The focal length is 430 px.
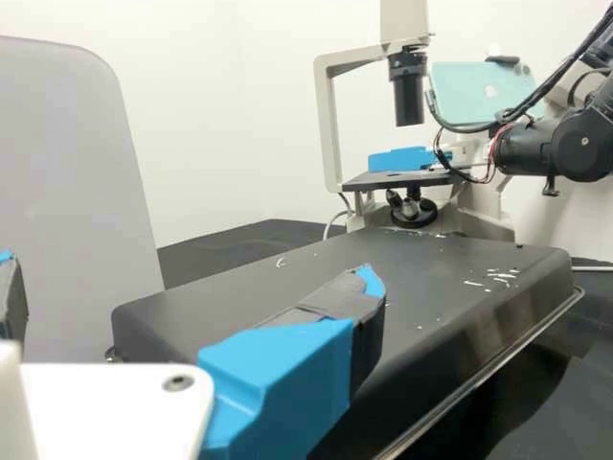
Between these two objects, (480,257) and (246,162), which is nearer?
(480,257)

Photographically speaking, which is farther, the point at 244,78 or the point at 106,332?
the point at 244,78

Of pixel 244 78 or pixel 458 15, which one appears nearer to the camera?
pixel 458 15

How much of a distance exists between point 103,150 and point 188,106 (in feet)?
2.700

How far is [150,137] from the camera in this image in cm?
109.9

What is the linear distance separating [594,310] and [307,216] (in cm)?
84.9

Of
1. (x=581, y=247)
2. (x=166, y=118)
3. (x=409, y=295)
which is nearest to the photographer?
(x=409, y=295)

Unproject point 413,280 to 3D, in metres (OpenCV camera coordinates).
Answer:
(0.091, 0.041, 0.359)

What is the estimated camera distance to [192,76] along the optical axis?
117.3 cm

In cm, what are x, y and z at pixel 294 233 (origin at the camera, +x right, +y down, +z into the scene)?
(-2.6, 0.5, 108.5)

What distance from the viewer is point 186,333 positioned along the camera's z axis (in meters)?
0.303

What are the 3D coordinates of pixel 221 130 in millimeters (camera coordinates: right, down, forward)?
(-241, -292, 1244)

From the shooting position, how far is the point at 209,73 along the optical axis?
1.208 m

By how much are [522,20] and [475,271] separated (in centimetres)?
63.1

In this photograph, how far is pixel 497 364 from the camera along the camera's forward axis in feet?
0.984

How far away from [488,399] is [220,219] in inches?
40.05

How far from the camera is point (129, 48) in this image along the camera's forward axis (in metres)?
1.054

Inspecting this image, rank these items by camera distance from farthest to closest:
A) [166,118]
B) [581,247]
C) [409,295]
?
[166,118]
[581,247]
[409,295]

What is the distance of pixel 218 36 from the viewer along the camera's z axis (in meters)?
1.227

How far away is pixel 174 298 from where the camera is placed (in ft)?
1.240

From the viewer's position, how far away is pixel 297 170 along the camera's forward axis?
123.3 centimetres

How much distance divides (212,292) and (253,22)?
41.98 inches

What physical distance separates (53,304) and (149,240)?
3.94 inches
